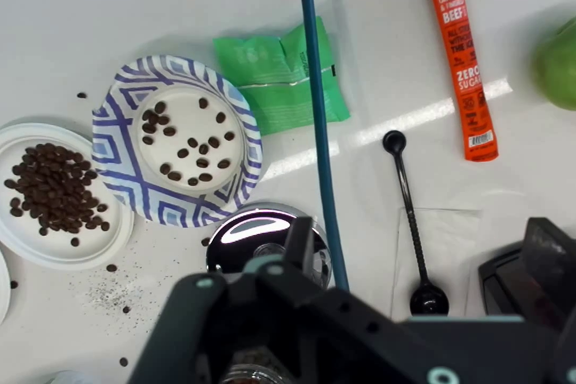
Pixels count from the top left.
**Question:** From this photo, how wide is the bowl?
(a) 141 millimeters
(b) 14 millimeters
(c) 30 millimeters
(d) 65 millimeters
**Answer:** a

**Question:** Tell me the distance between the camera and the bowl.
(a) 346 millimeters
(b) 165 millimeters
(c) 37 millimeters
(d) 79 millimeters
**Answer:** a

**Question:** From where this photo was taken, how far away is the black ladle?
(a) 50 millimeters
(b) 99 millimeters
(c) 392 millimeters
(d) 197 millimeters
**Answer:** c

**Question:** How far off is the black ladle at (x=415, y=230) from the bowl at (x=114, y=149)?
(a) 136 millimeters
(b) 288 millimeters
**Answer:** b

